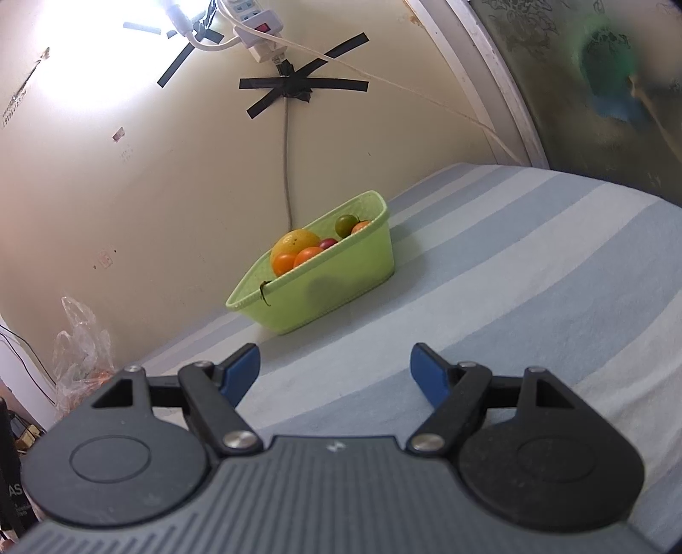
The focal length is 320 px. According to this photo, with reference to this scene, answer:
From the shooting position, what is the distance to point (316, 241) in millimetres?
366

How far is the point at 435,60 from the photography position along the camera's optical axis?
1.465 ft

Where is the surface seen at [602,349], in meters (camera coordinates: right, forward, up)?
(0.123, 0.105, -0.033)

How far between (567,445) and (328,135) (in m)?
0.531

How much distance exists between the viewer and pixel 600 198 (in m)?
0.178

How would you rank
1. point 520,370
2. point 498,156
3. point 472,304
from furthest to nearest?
point 498,156, point 472,304, point 520,370

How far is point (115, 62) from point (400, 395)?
0.720 meters

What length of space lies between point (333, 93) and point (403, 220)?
0.261m

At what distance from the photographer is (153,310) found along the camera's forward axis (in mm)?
605

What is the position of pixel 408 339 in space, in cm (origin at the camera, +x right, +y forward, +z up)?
(4.7, 19.7, -3.9)

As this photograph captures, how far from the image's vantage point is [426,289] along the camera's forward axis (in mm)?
232

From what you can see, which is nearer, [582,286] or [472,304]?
[582,286]

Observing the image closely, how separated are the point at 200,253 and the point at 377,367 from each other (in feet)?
1.572

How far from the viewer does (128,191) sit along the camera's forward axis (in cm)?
50.8

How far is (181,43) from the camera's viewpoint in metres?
0.408

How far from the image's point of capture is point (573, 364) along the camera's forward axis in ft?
0.366

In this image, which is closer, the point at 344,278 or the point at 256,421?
the point at 256,421

